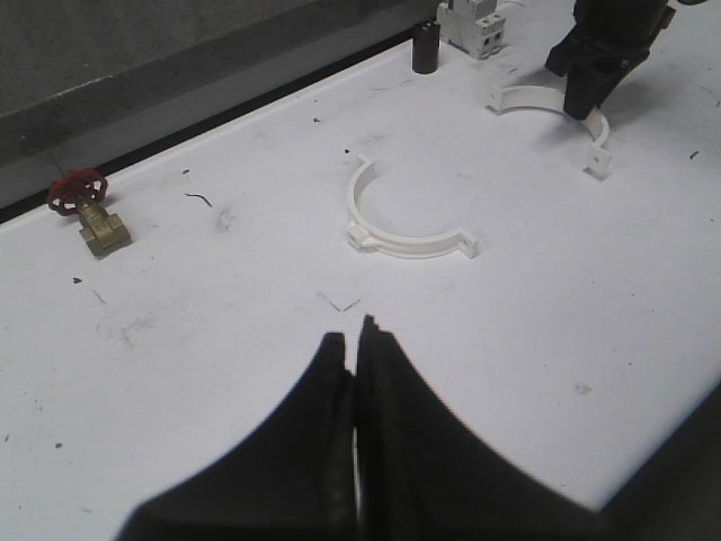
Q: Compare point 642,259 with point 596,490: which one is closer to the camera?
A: Point 596,490 is nearer.
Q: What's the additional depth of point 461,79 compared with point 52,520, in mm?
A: Just about 300 mm.
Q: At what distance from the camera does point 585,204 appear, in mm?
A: Looks like 493 mm.
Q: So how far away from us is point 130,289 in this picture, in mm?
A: Close to 452 mm.
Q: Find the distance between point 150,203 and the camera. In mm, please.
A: Roughly 519 mm from the viewpoint.
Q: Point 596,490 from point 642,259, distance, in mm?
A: It's about 197 mm.
